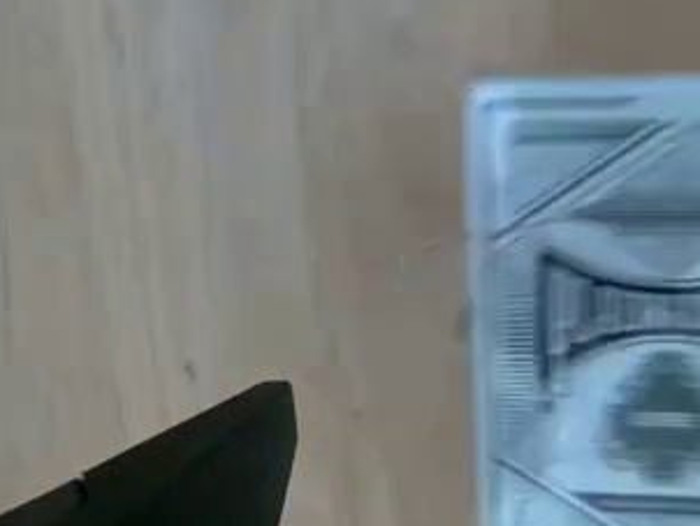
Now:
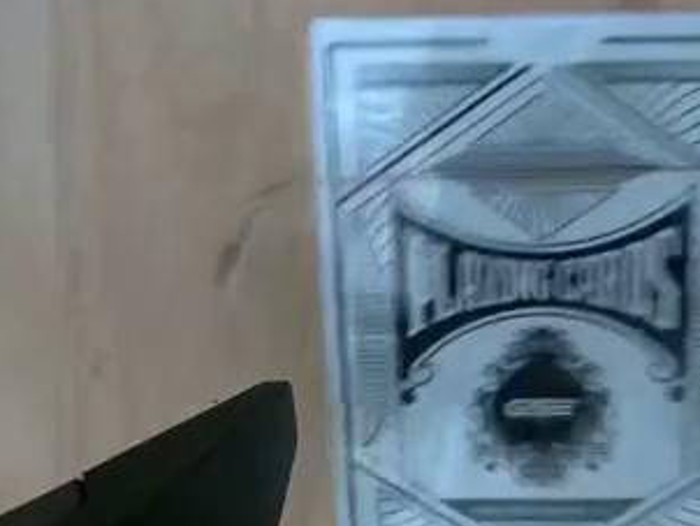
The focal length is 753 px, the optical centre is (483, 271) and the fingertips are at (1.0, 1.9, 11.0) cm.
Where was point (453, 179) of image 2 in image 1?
[593, 224]
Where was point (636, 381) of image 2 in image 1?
out of view
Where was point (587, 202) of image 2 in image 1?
out of view
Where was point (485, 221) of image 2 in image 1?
[621, 260]
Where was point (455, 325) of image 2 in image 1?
[589, 348]
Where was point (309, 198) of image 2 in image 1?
[462, 239]
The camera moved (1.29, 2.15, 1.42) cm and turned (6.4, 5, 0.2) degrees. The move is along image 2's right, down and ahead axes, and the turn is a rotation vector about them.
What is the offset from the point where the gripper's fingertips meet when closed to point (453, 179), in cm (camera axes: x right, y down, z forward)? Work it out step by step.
Same point in image 1: (593, 224)
Lens distortion: small
Corrected for the turn = (593, 224) rotated by (-6.4, -5, -0.2) degrees = (526, 308)
Disparity in y = 308 - 179 = 129 px
Pixels from centre = 308 - 271 = 37 px
Depth = (focal length * move down - pixels from centre * move ahead) / disparity = (753 * 2.15 - 37 * 1.42) / 129 = (1618.95 - 52.54) / 129 = 1566.41 / 129 = 12.1 cm
Right of the camera = (x - centre x) * depth / focal length = (453 - 483) * 12.1 / 753 = -0.5 cm
Down from the camera = (y - centre y) * depth / focal length = (179 - 271) * 12.1 / 753 = -1.5 cm
From the fingertips = (right, down, depth) - fingertips = (-0.5, -1.5, 12.1) - (1.0, 1.9, 11.0) = (-1.5, -3.4, 1.1) cm
Would closing now pinch that exact spot? no
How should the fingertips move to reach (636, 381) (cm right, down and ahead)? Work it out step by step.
Same point in image 1: out of view, so can't triangulate
Estimated depth ~ 12.9 cm
Right of the camera = (x - centre x) * depth / focal length = (636 - 483) * 12.9 / 753 = 2.6 cm
Down from the camera = (y - centre y) * depth / focal length = (381 - 271) * 12.9 / 753 = 1.9 cm
From the fingertips = (right, down, depth) - fingertips = (2.6, 1.9, 12.9) - (1.0, 1.9, 11.0) = (1.6, 0.0, 1.9) cm
Would closing now pinch that exact spot? no
